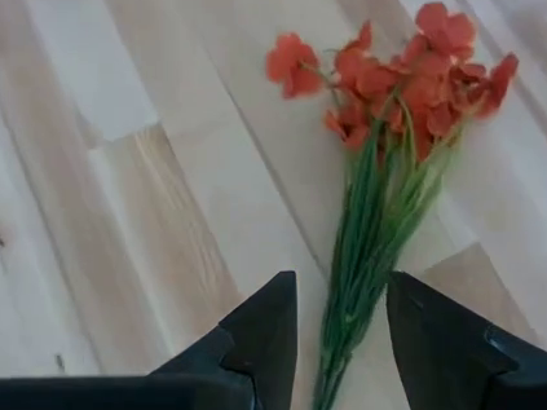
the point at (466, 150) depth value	24.8 centimeters
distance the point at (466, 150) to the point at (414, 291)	18.8 centimeters
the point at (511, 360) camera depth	5.9 centimeters
